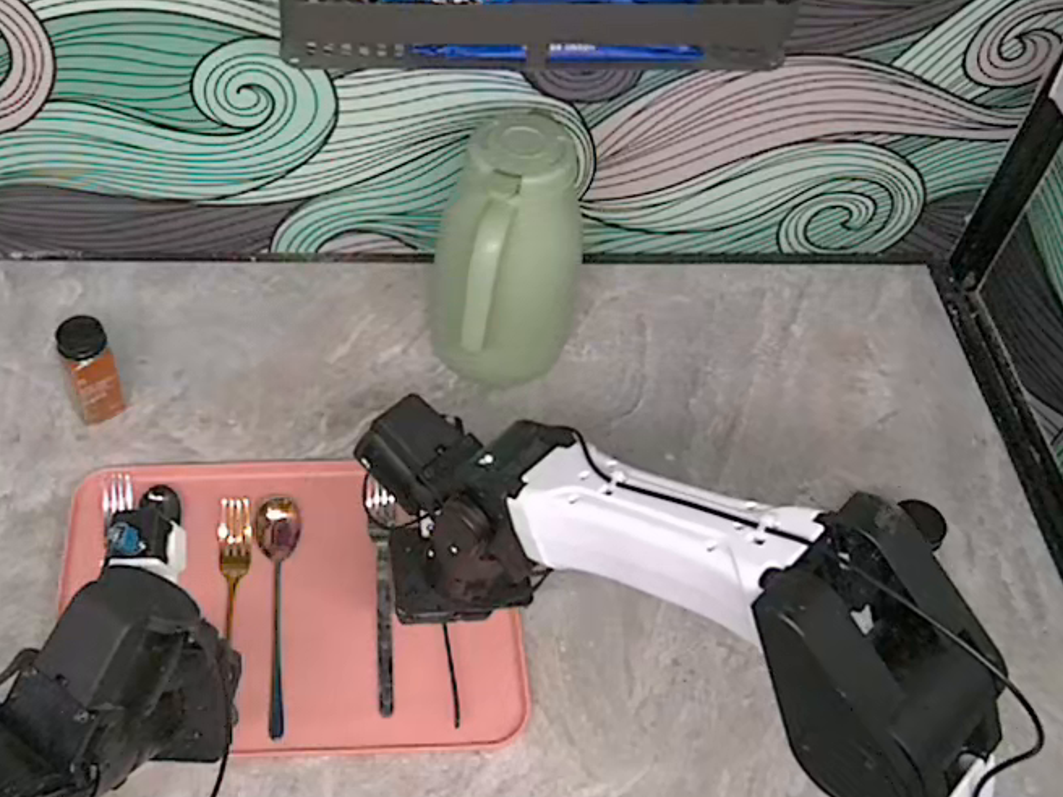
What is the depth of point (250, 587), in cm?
98.3
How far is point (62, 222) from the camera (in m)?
1.243
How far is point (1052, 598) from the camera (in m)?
0.989
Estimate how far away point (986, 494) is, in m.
1.059
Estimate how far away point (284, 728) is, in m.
0.905
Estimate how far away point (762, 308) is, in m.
1.206
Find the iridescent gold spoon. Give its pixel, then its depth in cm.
(279, 522), 100.2 cm
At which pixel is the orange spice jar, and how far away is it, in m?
(99, 379), 1.059 m
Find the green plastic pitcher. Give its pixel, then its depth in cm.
(506, 269), 98.1 cm
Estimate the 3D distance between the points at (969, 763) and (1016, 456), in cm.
62.5
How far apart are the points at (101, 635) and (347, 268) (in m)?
0.740
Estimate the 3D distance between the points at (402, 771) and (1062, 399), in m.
0.738
